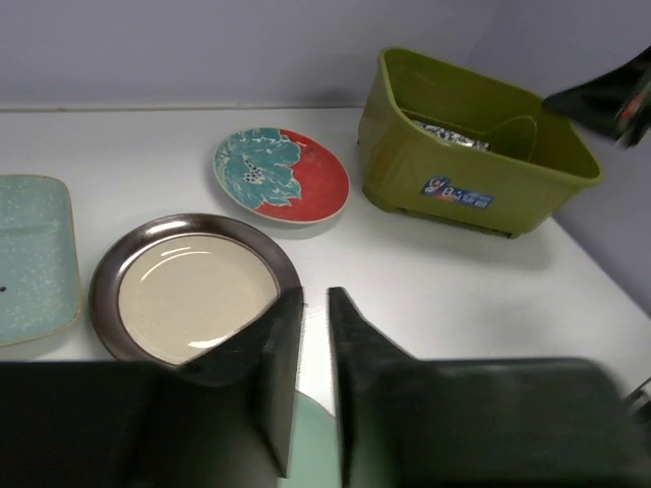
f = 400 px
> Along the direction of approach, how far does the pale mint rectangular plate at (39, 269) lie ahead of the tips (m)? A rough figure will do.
0.16
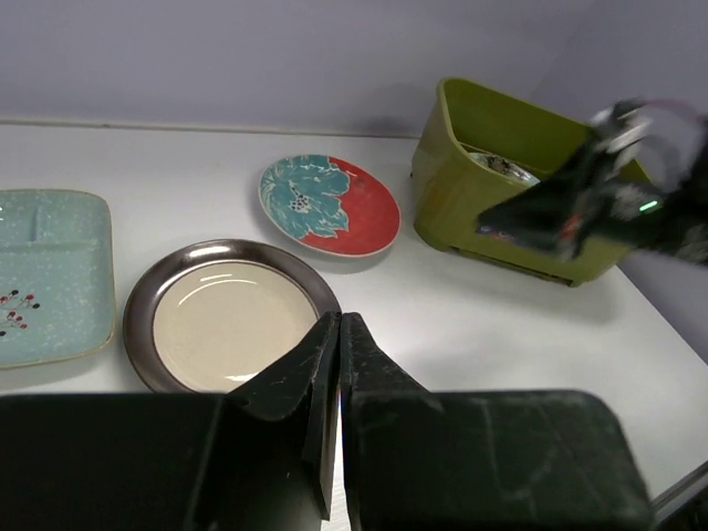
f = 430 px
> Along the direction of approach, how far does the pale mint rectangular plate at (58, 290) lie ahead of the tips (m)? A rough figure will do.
0.17
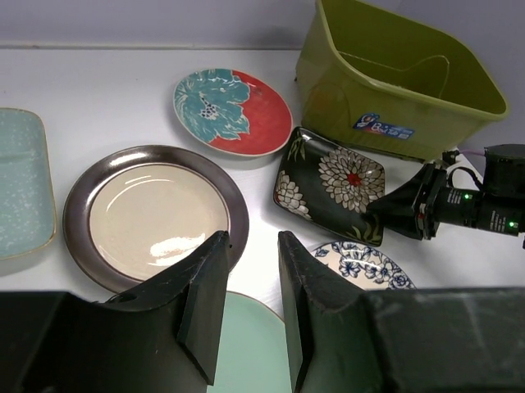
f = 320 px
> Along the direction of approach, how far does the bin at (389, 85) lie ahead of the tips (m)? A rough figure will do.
0.36
